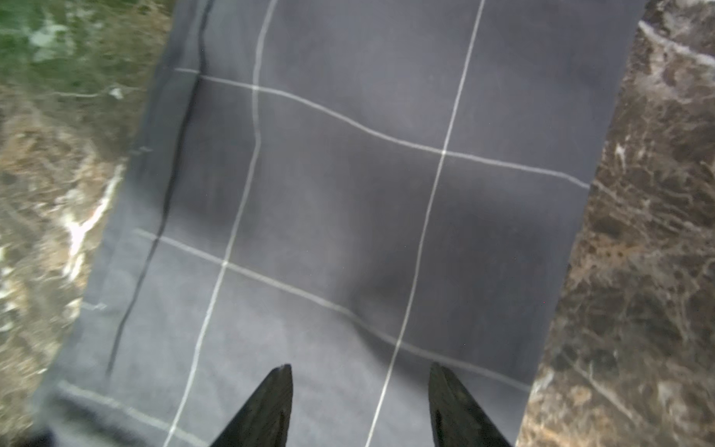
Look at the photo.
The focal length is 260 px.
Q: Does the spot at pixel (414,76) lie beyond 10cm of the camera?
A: yes
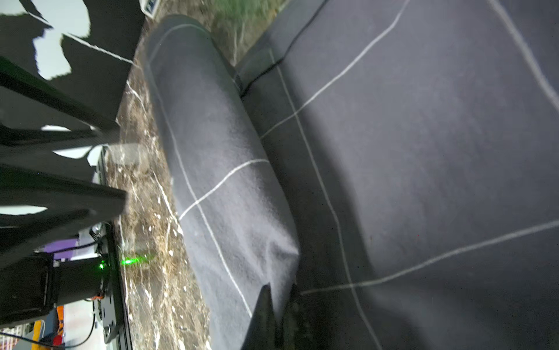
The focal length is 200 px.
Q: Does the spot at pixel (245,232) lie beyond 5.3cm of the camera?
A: yes
